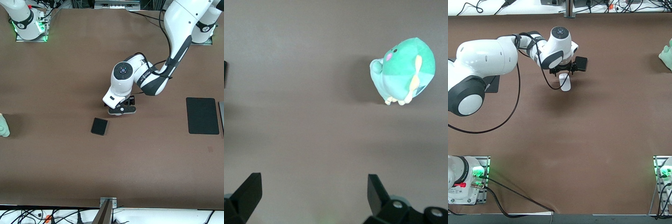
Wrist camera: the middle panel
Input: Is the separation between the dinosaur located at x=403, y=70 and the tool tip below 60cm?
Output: yep
